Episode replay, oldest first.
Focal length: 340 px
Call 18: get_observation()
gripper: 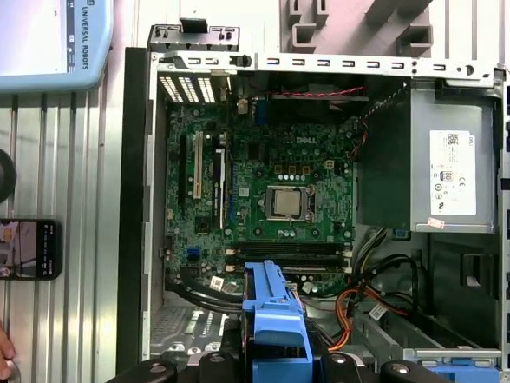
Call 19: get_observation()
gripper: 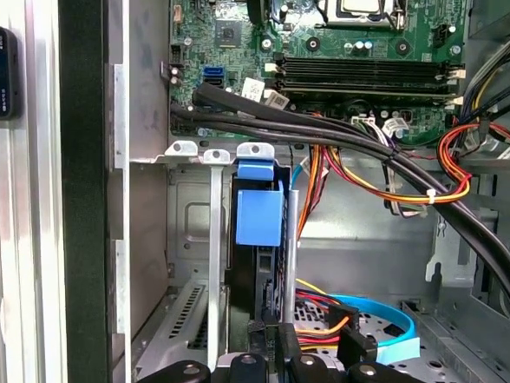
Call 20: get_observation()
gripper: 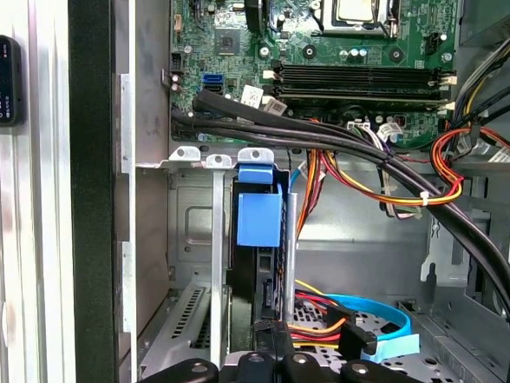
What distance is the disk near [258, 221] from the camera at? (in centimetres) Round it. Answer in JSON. {"answer_cm": 17}
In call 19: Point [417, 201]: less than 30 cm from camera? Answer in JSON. {"answer": true}
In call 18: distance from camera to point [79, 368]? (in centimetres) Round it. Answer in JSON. {"answer_cm": 45}
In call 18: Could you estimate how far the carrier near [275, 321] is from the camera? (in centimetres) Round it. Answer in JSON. {"answer_cm": 12}
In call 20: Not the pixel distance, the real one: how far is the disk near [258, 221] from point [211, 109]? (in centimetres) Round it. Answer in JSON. {"answer_cm": 11}
